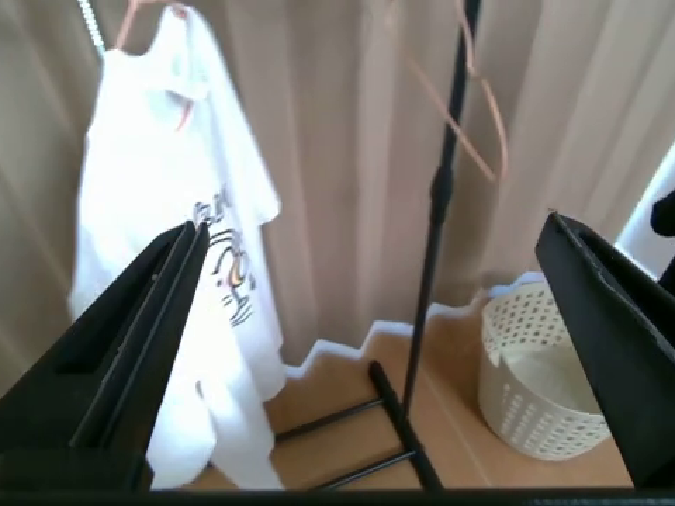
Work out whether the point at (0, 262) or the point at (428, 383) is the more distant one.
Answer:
The point at (428, 383) lies farther out.
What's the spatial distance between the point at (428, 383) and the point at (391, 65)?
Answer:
Around 0.918 meters.
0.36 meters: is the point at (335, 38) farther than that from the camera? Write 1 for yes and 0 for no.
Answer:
1
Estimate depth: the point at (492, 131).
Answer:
The point at (492, 131) sits about 1.046 meters away.
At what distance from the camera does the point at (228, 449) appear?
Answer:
Depth: 0.718 meters.
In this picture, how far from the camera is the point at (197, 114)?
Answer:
0.533 meters, roughly.
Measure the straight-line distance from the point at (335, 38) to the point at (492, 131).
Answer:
0.464 meters or so.
